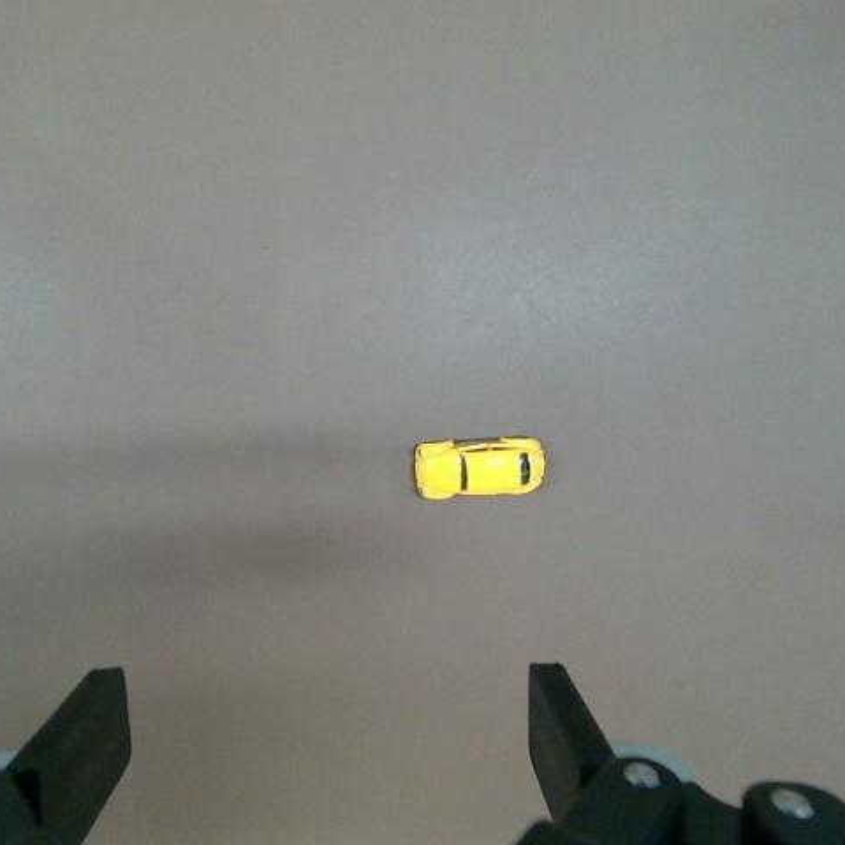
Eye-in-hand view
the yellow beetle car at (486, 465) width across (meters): 0.05
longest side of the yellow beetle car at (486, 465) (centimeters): 11
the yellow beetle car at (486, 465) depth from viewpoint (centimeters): 55
